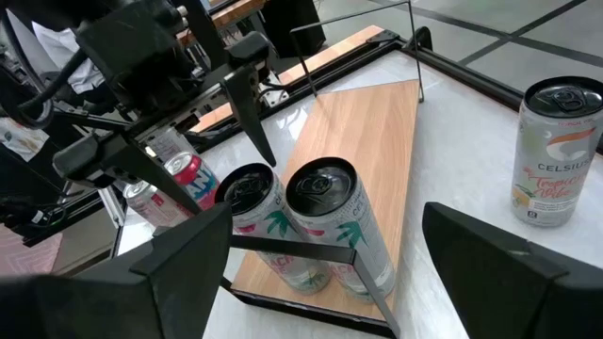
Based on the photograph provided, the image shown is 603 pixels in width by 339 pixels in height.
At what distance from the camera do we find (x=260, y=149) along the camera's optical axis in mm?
246

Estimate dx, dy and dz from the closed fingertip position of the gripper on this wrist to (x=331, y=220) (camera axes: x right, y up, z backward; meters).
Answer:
(0.011, -0.017, -0.096)

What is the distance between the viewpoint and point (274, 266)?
0.288m

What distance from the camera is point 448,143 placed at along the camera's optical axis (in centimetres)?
46.5

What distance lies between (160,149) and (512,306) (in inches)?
22.08

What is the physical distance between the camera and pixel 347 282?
0.272 meters

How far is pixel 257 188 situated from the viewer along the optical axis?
243mm

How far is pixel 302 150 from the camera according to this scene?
512 mm

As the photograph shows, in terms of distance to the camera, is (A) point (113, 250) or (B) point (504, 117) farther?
(A) point (113, 250)

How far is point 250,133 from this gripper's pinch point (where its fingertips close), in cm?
15.4

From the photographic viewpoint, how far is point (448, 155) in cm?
44.9

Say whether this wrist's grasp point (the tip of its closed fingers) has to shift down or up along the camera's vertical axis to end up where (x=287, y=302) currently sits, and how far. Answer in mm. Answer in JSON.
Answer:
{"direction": "down", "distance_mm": 133}

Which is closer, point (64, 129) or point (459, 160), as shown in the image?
point (459, 160)

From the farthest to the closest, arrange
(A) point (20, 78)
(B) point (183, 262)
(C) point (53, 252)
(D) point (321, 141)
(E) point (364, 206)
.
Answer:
(C) point (53, 252)
(A) point (20, 78)
(D) point (321, 141)
(E) point (364, 206)
(B) point (183, 262)

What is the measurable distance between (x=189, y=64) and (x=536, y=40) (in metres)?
2.315

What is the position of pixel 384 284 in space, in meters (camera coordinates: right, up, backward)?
(0.079, -0.108, -0.279)

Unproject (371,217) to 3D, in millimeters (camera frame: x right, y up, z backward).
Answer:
(56, -38, -234)

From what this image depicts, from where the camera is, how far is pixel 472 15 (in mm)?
2330

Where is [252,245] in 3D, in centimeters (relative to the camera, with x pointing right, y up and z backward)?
(-3.6, -6.0, -23.3)

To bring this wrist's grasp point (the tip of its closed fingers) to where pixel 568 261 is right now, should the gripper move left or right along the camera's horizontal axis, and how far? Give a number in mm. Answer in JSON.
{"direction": "right", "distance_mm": 45}

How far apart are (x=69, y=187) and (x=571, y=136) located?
368.6cm

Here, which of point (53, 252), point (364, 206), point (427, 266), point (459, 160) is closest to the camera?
point (364, 206)

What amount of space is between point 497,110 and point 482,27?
2152 mm

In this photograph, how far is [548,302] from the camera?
0.057 metres

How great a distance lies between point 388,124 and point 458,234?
41.1 centimetres

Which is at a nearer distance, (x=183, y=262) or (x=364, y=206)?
(x=183, y=262)

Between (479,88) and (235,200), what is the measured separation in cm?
47.5
